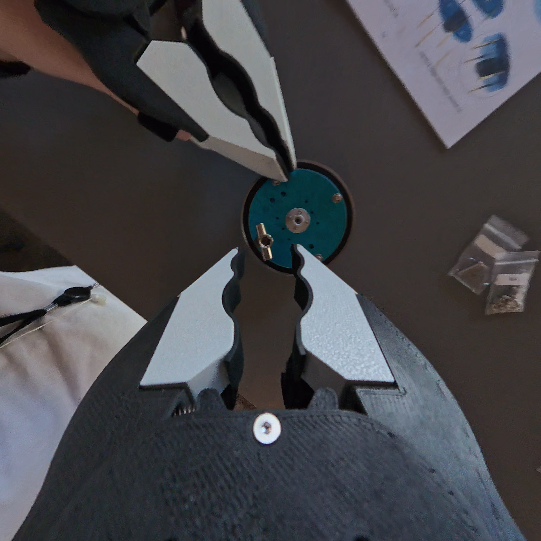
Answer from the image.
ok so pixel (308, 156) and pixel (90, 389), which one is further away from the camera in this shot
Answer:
From the camera's viewpoint, the farther of pixel (308, 156) and pixel (90, 389) is pixel (308, 156).
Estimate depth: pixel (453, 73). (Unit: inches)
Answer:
Measured from the camera, pixel (453, 73) is 7.3 in away.
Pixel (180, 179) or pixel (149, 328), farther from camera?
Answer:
Checking pixel (180, 179) against pixel (149, 328), the farther from the camera turns out to be pixel (180, 179).
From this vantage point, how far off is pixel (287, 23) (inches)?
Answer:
The distance from the camera to pixel (287, 23) comes out to 7.1 in.
